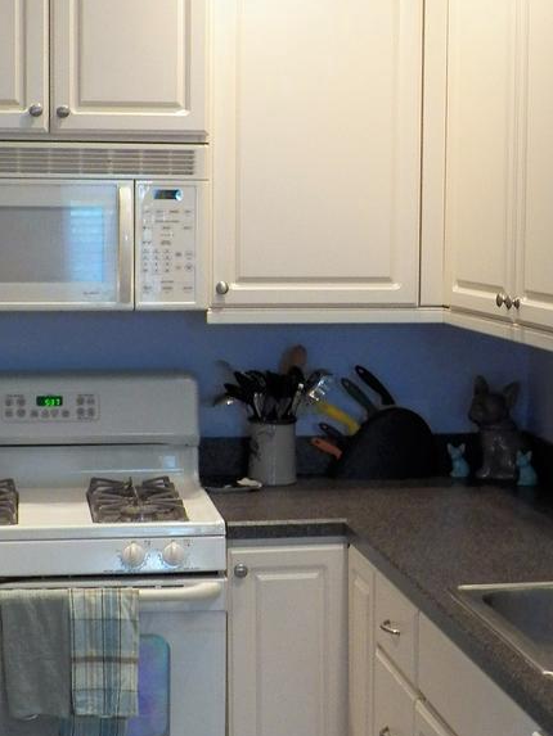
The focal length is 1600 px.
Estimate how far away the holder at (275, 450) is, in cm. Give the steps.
Edge pixels: (272, 423), (272, 487)
Physical span ≈ 16.6 cm
Apparent span = 487 - 423 = 64 px
Distance from the camera = focal length · physical span / apparent span = 1600 · 16.6 / 64 = 415.0 cm
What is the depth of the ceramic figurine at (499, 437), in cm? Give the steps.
Edge pixels: (484, 377), (490, 484)
Physical span ≈ 28.0 cm
Apparent span = √((490 - 484)² + (484 - 377)²) = 107 px
Distance from the camera = focal length · physical span / apparent span = 1600 · 28.0 / 107 = 418.7 cm
